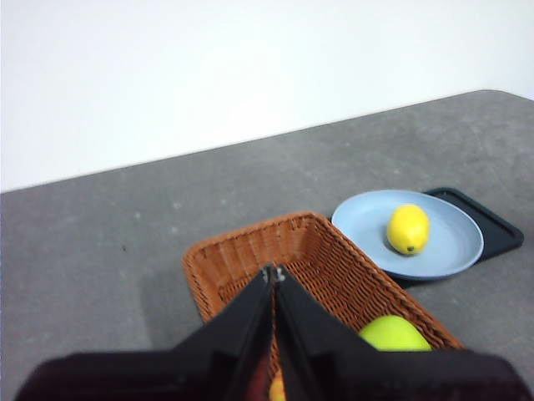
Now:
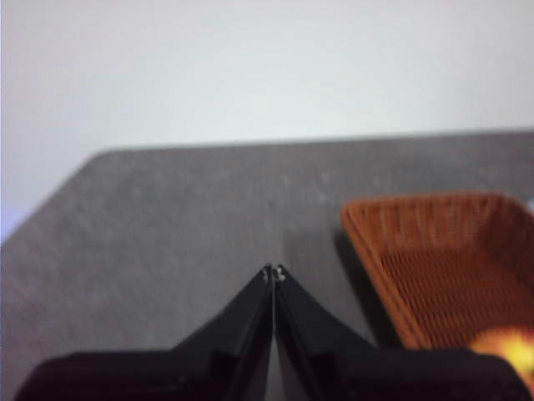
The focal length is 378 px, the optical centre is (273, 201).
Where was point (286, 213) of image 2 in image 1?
[140, 255]
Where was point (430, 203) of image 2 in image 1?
[260, 229]
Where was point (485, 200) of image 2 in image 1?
[300, 220]
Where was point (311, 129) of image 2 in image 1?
[158, 150]
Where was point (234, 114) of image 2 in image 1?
[71, 148]
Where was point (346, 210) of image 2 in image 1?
[186, 258]
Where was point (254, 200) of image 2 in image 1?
[107, 247]
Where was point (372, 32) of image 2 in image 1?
[196, 55]
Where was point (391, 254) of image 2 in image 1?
[234, 283]
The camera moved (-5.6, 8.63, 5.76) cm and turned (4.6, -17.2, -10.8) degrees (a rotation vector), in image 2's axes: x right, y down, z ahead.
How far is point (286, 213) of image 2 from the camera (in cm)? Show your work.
In image 1: (140, 255)
Lens distortion: small
With the camera's turn undone = (140, 255) rotated by (-4.6, 17.2, 10.8) degrees = (247, 268)
Shift in y = 268 - 213 = 55 px
Pixels from centre = 268 - 201 = 67 px
Depth = (focal length * move down - pixels from centre * move ahead) / shift = (378 * 8.63 - 67 * 5.76) / 55 = (3262.14 - 385.92) / 55 = 2876.22 / 55 = 52.3 cm
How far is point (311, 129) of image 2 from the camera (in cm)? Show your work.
In image 1: (158, 150)
Lens distortion: small
With the camera's turn undone = (158, 150) rotated by (-4.6, 17.2, 10.8) degrees = (283, 173)
Shift in y = 173 - 129 = 44 px
Pixels from centre = 173 - 201 = -28 px
Depth = (focal length * move down - pixels from centre * move ahead) / shift = (378 * 8.63 - (-28) * 5.76) / 44 = (3262.14 - (-161.28)) / 44 = 3423.42 / 44 = 77.8 cm
